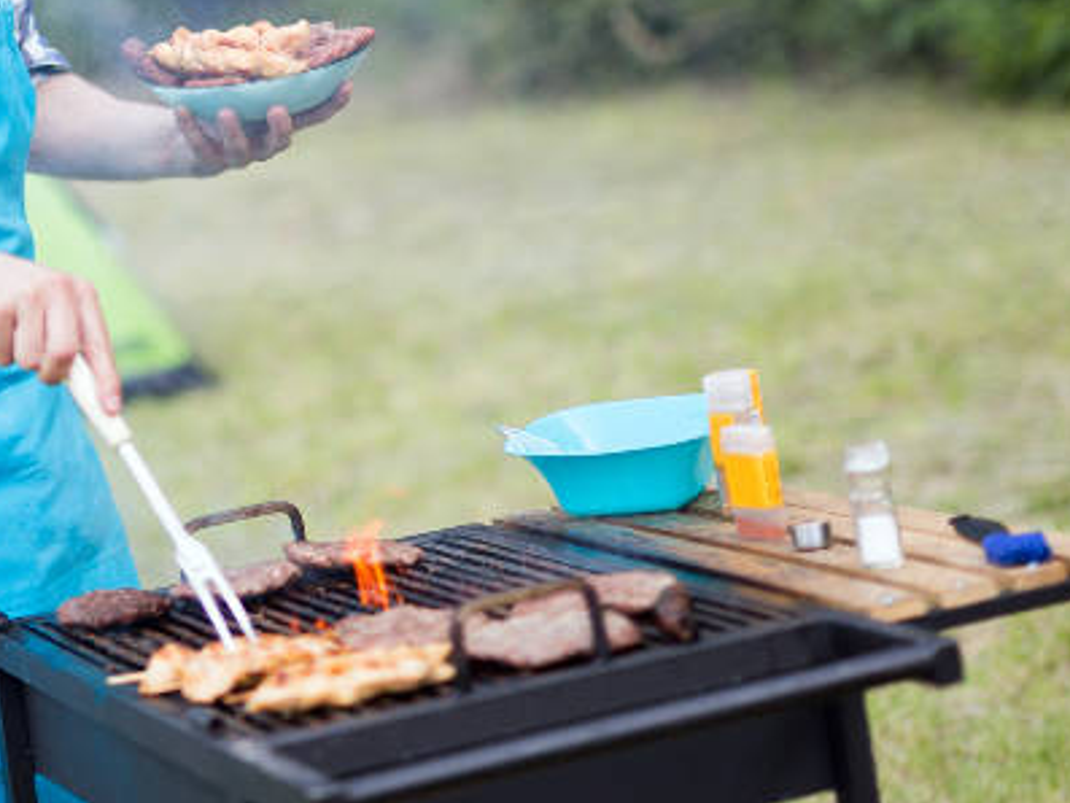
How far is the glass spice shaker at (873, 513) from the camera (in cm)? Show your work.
Endpoints: (864, 442), (881, 569)
True size ~ 12.6 cm
Size in pixels = sqrt((881 - 864)**2 + (569 - 442)**2) = 128 px
Focal length ~ 2120 px
Depth = focal length * true size / size in pixels = 2120 * 12.6 / 128 = 208.7 cm
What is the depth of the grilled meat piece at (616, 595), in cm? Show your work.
Endpoints: (533, 597), (691, 635)
True size ~ 14.8 cm
Size in pixels = sqrt((691 - 533)**2 + (635 - 597)**2) = 163 px
Depth = focal length * true size / size in pixels = 2120 * 14.8 / 163 = 192.5 cm
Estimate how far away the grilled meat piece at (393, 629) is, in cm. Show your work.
Endpoints: (336, 627), (451, 625)
True size ~ 11.0 cm
Size in pixels = sqrt((451 - 336)**2 + (627 - 625)**2) = 115 px
Depth = focal length * true size / size in pixels = 2120 * 11.0 / 115 = 202.8 cm
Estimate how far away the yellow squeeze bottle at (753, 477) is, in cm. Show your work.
Endpoints: (742, 417), (760, 539)
True size ~ 13.4 cm
Size in pixels = sqrt((760 - 742)**2 + (539 - 417)**2) = 123 px
Depth = focal length * true size / size in pixels = 2120 * 13.4 / 123 = 231.0 cm
